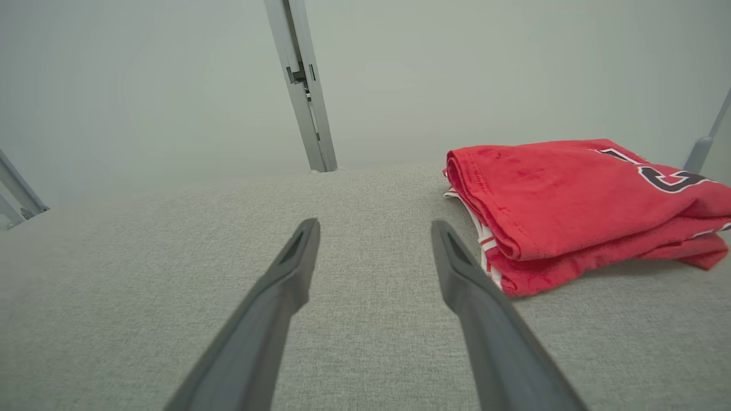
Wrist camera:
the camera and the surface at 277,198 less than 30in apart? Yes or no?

yes

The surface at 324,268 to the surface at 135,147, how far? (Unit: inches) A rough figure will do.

33

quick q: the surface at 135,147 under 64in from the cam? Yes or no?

yes

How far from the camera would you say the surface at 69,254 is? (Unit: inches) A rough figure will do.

14

